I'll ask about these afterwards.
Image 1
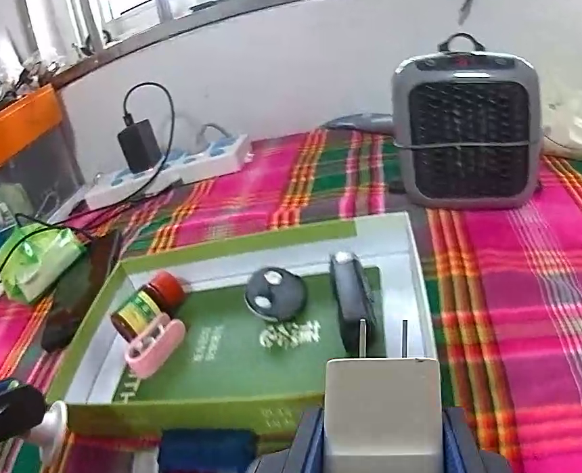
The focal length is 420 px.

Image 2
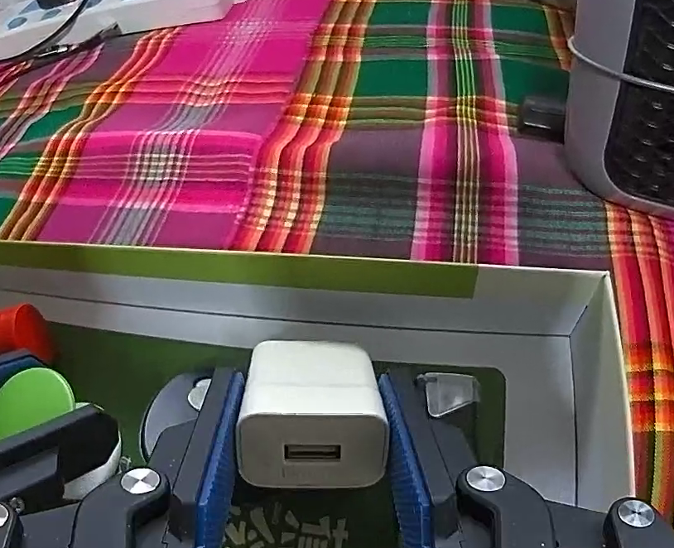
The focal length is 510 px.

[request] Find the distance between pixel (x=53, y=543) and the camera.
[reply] 63 mm
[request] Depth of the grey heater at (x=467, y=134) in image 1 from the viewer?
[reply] 289 mm
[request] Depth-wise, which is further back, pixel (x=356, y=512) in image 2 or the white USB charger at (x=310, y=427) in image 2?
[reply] pixel (x=356, y=512) in image 2
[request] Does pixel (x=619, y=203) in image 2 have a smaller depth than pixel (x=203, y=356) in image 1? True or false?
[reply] true
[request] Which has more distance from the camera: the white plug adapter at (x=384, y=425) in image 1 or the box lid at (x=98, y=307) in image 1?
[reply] the box lid
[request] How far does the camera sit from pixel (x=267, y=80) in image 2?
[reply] 253 mm
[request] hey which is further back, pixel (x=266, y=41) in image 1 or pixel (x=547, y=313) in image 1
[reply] pixel (x=266, y=41) in image 1
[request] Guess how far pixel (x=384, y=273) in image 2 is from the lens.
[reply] 137 mm
